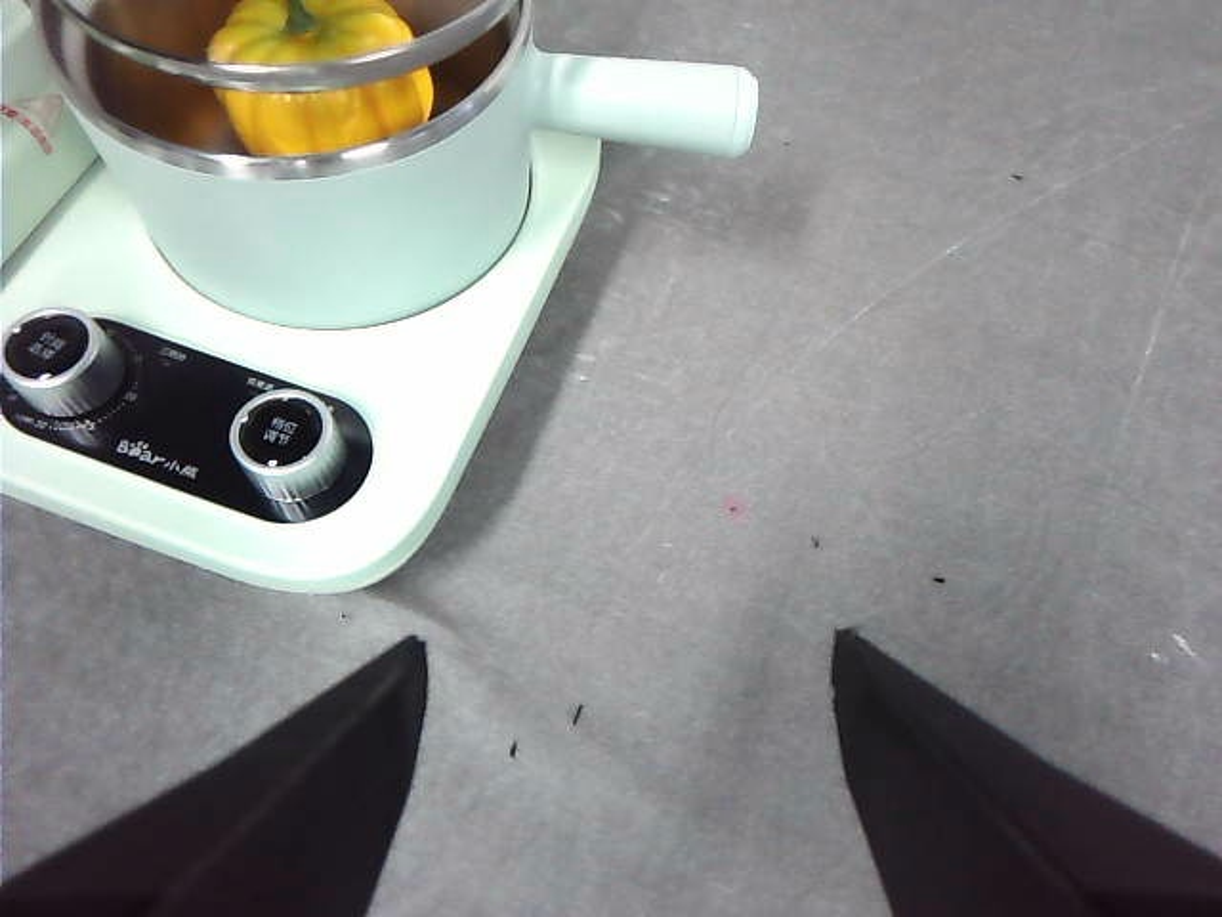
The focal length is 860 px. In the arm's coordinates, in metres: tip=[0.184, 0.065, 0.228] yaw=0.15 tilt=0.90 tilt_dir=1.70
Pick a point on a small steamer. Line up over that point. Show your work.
Small steamer: at (323, 213)
Spot straight below the gripper: (609, 842)
Gap right in the image: about -0.094 m
Gap up in the image: about 0.166 m
Image right, in the arm's axes = (cos(yaw), sin(yaw)) = (cos(0.15), sin(0.15)) = (0.989, 0.149)
Image up, in the arm's axes = (-sin(yaw), cos(yaw)) = (-0.149, 0.989)
Move = gap right * image right + gap up * image up = -0.094 * (0.989, 0.149) + 0.166 * (-0.149, 0.989) = (-0.118, 0.150) m
Target = tip + move = (0.184, 0.065) + (-0.118, 0.150) = (0.066, 0.215) m
Distance to move = sqrt((-0.118)^2 + 0.150^2) = 0.191 m
Lined up already (within 0.02 m)? 0.191 >= 0.02, so no
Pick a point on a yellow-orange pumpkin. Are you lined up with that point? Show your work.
Yellow-orange pumpkin: at (325, 123)
Spot straight below the gripper: (609, 842)
Gap right in the image: about -0.110 m
Gap up in the image: about 0.230 m
Image right, in the arm's axes = (cos(yaw), sin(yaw)) = (cos(0.15), sin(0.15)) = (0.989, 0.149)
Image up, in the arm's axes = (-sin(yaw), cos(yaw)) = (-0.149, 0.989)
Move = gap right * image right + gap up * image up = -0.110 * (0.989, 0.149) + 0.230 * (-0.149, 0.989) = (-0.143, 0.211) m
Target = tip + move = (0.184, 0.065) + (-0.143, 0.211) = (0.041, 0.276) m
Distance to move = sqrt((-0.143)^2 + 0.211^2) = 0.255 m
Lined up (within 0.02 m)? 0.255 >= 0.02, so no
